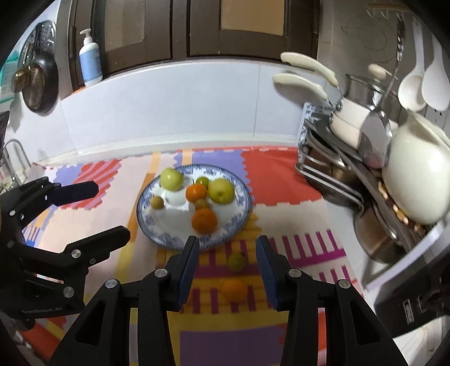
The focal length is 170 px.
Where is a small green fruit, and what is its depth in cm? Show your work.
Position in the image: (237, 262)
Edges: (229, 255), (244, 268)
Size in the image = √((244 - 229)² + (268 - 255)²) = 20 px
True size ≈ 2.8 cm
Depth = focal length · true size / size in the image = 170 · 2.8 / 20 = 23.8 cm
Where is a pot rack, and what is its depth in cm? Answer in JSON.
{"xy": [332, 180], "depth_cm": 29.2}
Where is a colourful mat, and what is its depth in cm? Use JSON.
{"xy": [281, 180], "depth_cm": 38.8}
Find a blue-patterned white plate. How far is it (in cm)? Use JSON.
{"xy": [239, 222], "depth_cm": 28.9}
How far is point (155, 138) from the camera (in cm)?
43.2
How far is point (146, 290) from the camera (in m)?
0.062
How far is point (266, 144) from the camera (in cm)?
45.3
